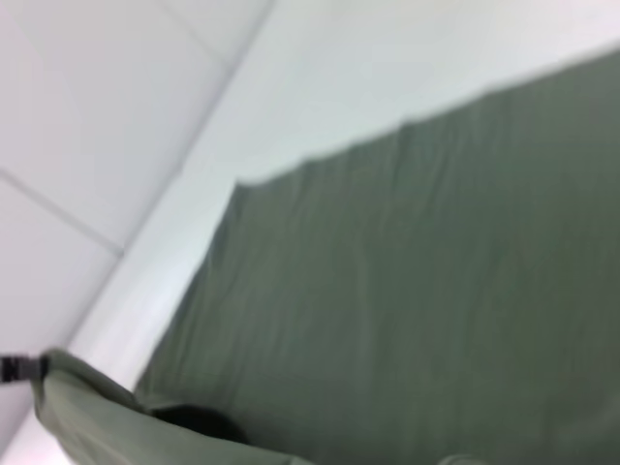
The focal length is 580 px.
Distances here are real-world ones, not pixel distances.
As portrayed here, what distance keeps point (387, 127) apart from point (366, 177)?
0.058m

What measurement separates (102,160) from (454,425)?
81.7 centimetres

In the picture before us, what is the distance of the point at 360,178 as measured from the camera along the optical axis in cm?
54.9

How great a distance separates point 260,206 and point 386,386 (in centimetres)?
34.1

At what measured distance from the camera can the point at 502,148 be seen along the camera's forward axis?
0.420 metres

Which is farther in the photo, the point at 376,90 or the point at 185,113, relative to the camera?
the point at 185,113

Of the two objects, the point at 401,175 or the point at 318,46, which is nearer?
the point at 401,175

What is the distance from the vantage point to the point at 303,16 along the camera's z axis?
98.6 cm

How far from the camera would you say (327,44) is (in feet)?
2.695

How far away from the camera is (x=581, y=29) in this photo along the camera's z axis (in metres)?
0.428

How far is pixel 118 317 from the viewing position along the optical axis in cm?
82.0

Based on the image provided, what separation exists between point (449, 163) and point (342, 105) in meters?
0.242

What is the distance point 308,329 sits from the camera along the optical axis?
47.8cm

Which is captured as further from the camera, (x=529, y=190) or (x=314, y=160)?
(x=314, y=160)

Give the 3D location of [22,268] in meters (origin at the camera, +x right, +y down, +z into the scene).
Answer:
(-0.446, 0.053, 0.903)

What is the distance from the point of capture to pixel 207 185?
0.869 m

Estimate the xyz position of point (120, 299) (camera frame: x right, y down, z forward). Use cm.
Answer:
(-28.4, 9.6, 86.1)

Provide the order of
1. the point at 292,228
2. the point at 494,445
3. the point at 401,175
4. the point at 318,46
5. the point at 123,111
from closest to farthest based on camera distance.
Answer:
the point at 494,445, the point at 401,175, the point at 292,228, the point at 318,46, the point at 123,111

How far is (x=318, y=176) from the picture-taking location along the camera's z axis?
0.613 metres

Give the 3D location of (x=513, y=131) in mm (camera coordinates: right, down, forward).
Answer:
(141, -73, 420)

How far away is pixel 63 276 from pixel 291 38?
531mm

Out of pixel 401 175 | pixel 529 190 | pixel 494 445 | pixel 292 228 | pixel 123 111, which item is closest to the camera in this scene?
pixel 494 445

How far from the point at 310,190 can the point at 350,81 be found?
6.36 inches
